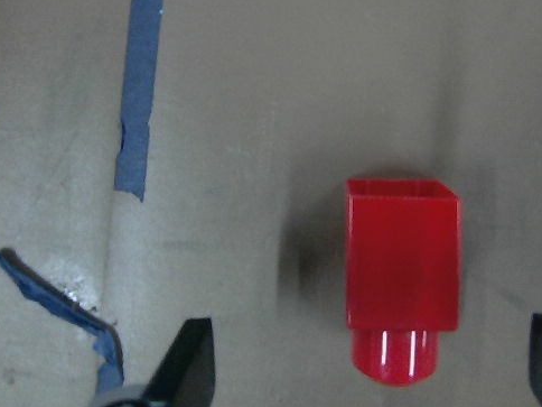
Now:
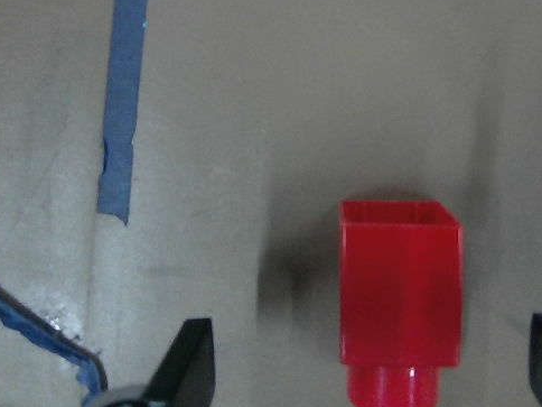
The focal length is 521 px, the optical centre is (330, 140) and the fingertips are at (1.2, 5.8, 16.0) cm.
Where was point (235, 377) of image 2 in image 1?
[244, 347]
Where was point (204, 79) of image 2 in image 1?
[217, 63]
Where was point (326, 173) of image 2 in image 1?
[332, 152]
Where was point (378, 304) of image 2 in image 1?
[382, 272]
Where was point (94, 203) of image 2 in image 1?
[112, 180]
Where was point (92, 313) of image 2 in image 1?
[108, 285]
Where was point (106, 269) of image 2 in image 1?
[123, 243]
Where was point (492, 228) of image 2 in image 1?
[488, 205]
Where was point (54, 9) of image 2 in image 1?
out of view
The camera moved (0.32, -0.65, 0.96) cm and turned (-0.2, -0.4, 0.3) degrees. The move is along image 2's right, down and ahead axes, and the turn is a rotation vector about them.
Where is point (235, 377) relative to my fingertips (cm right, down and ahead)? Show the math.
Same point in image 1: (244, 347)
Lens distortion: small
With the camera's turn undone = (244, 347) rotated by (0.2, 0.4, -0.3) degrees = (249, 345)
Shift in y = 345 − 377 = -32 px
Pixels from centre = 345 − 140 = 205 px
Depth = (focal length × move down − pixels from centre × move ahead) ÷ shift = (521 × (-0.65) − 205 × 0.96) ÷ (-32) = (-338.65 − 196.8) ÷ (-32) = -535.45 ÷ (-32) = 16.7 cm
Right of the camera = (x − centre x) × depth ÷ focal length = (235 − 330) × 16.7 ÷ 521 = -3.0 cm
Down from the camera = (y − centre y) × depth ÷ focal length = (377 − 140) × 16.7 ÷ 521 = 7.6 cm
Offset = (right, down, depth) − fingertips = (-3.0, 7.6, 16.7) − (1.2, 5.8, 16.0) = (-4.2, 1.8, 0.7) cm
Would closing now pinch that exact spot? no
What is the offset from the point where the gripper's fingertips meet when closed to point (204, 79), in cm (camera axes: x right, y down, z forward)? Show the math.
Same point in image 1: (217, 63)
Lens distortion: small
With the camera's turn undone = (217, 63) rotated by (0.2, 0.4, -0.3) degrees = (220, 62)
Shift in y = 62 − 79 = -17 px
Pixels from centre = 62 − 140 = -78 px
Depth = (focal length × move down − pixels from centre × move ahead) ÷ shift = (521 × (-0.65) − (-78) × 0.96) ÷ (-17) = (-338.65 − (-74.88)) ÷ (-17) = -263.77 ÷ (-17) = 15.5 cm
Right of the camera = (x − centre x) × depth ÷ focal length = (204 − 330) × 15.5 ÷ 521 = -3.7 cm
Down from the camera = (y − centre y) × depth ÷ focal length = (79 − 140) × 15.5 ÷ 521 = -1.8 cm
Offset = (right, down, depth) − fingertips = (-3.7, -1.8, 15.5) − (1.2, 5.8, 16.0) = (-4.9, -7.6, -0.5) cm
Would closing now pinch that exact spot? no
